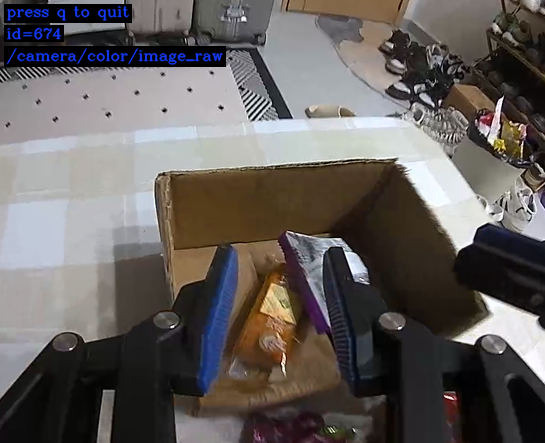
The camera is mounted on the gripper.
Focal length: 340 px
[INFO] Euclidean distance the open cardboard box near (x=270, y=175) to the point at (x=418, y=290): 0.2 m
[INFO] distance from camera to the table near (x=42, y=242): 0.3 m
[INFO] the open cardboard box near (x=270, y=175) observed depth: 0.3 m
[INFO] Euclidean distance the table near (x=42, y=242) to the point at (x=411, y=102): 1.8 m
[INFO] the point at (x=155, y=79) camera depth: 1.5 m
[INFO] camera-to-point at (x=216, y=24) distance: 1.6 m
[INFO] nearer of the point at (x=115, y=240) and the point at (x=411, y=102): the point at (x=115, y=240)
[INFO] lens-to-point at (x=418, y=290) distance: 0.3 m
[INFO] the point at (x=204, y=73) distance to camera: 1.5 m
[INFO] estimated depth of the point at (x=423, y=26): 2.5 m
